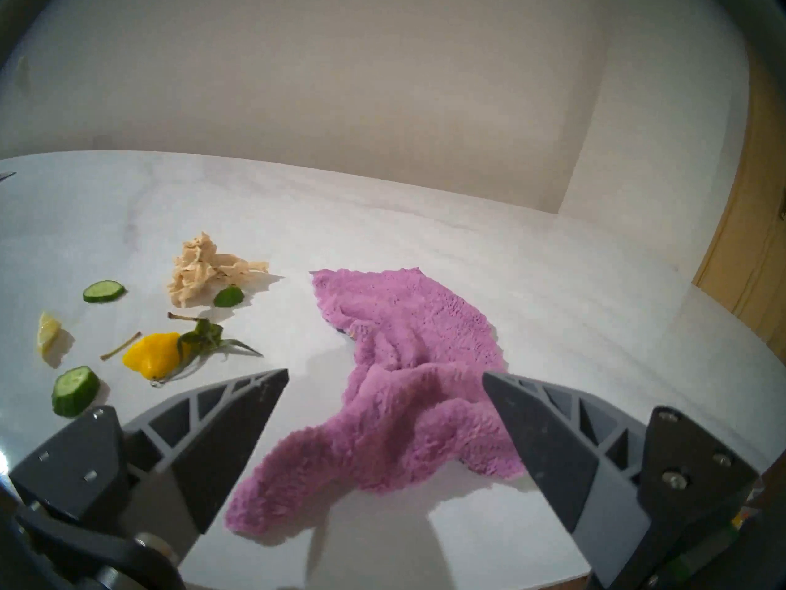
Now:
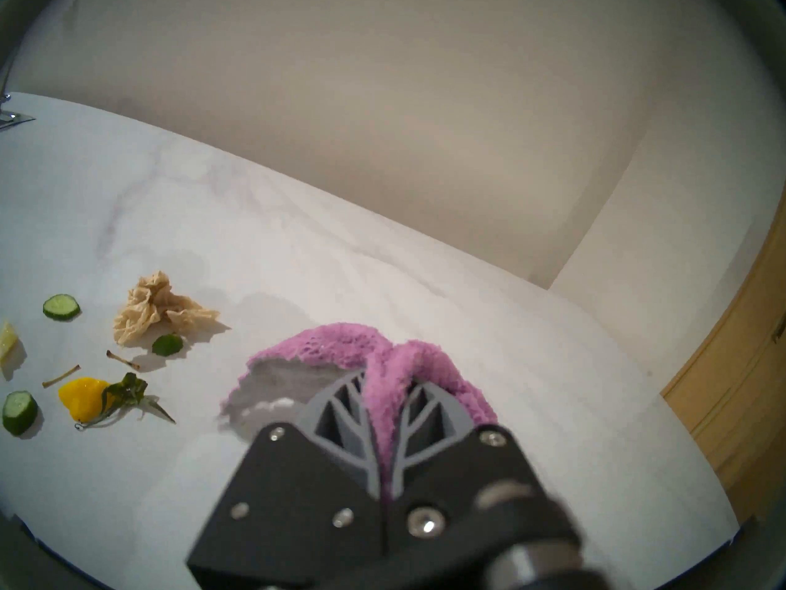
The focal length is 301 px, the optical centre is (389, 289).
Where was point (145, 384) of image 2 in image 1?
[220, 328]
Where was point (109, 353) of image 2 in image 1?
[170, 315]
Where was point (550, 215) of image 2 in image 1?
[541, 144]
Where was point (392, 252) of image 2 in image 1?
[403, 204]
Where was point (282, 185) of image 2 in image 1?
[277, 170]
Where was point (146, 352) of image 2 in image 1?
[209, 308]
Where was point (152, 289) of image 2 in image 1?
[200, 247]
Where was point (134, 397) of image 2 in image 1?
[212, 342]
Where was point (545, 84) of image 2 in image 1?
[505, 18]
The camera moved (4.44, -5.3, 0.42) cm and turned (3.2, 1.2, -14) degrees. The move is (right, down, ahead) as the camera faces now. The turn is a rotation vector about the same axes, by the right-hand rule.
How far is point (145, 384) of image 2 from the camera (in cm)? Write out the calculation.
Match in image 1: (220, 328)
Lens distortion: too large to triangulate
Estimated depth: about 16.9 cm
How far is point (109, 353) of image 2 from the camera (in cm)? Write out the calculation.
Match in image 1: (170, 315)
Lens distortion: too large to triangulate
Estimated depth: about 17.6 cm
